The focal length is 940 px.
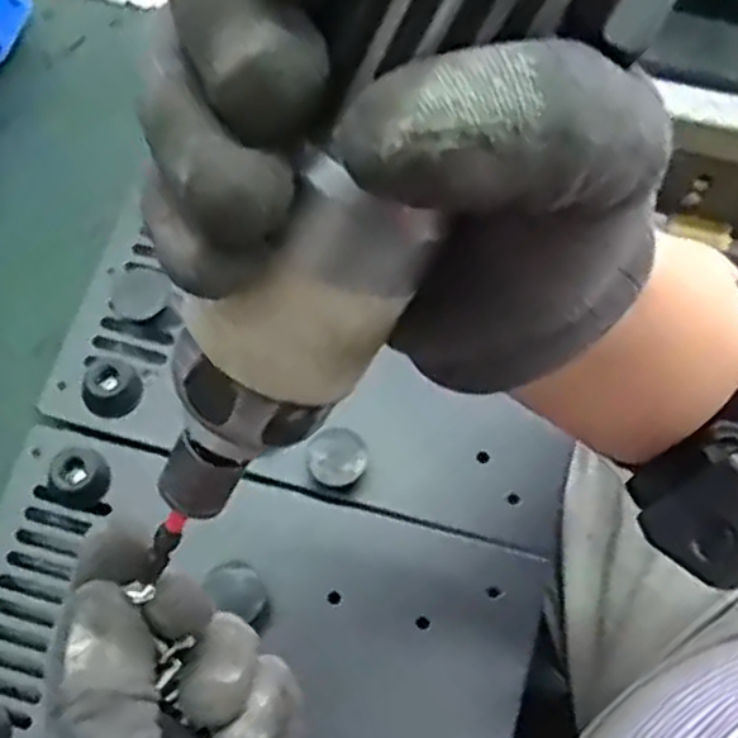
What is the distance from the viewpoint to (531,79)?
143 mm

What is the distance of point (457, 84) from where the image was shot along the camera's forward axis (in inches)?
5.69

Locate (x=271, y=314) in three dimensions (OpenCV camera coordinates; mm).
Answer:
(-19, -10, 181)

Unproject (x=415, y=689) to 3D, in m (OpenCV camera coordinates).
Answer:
(0.018, 0.127, 0.356)

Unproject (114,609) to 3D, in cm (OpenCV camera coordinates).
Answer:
(-6.9, 6.6, 24.6)

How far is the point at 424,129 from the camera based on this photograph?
144mm

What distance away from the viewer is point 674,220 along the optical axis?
0.555 metres

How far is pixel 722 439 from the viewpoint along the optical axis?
275mm

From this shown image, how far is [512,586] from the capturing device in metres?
0.374

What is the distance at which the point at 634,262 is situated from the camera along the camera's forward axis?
210 mm

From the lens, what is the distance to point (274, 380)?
189mm

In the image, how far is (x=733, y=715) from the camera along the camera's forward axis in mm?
404
